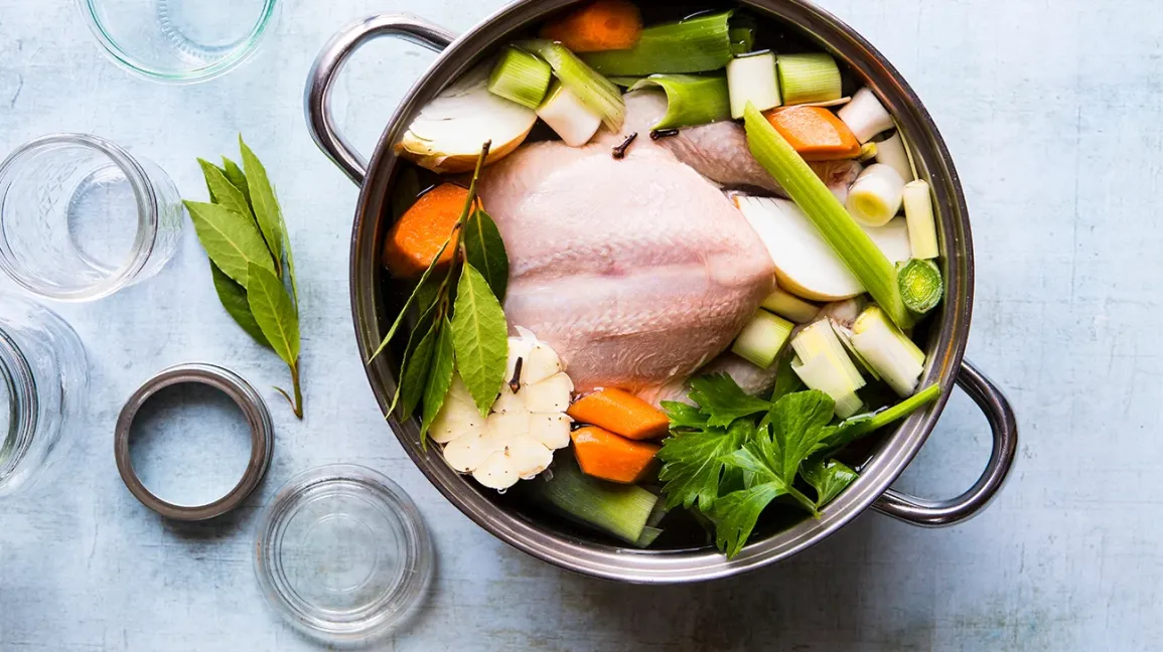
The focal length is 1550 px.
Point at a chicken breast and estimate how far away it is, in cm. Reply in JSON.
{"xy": [624, 262], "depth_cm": 65.4}
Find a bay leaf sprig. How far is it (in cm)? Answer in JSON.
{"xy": [455, 320], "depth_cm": 63.9}
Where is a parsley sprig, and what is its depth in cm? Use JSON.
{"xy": [760, 451], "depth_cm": 64.1}
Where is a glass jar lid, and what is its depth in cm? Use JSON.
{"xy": [343, 554], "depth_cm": 76.2}
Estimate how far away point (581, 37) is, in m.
0.66
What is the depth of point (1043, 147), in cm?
72.9
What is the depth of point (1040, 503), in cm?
73.5
